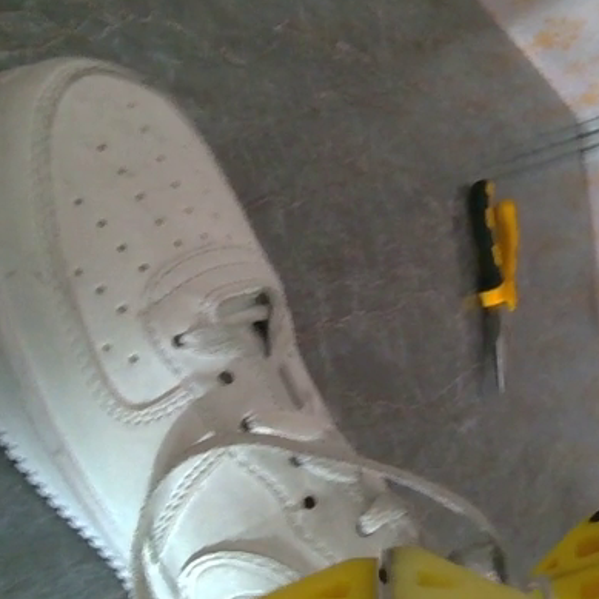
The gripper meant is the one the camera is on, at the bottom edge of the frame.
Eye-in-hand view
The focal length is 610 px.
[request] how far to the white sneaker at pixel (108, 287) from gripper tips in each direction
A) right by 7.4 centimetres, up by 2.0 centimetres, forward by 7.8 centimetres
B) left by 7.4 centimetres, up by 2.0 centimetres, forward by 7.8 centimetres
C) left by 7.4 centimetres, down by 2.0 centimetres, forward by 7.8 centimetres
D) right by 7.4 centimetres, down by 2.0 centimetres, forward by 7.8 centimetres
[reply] B
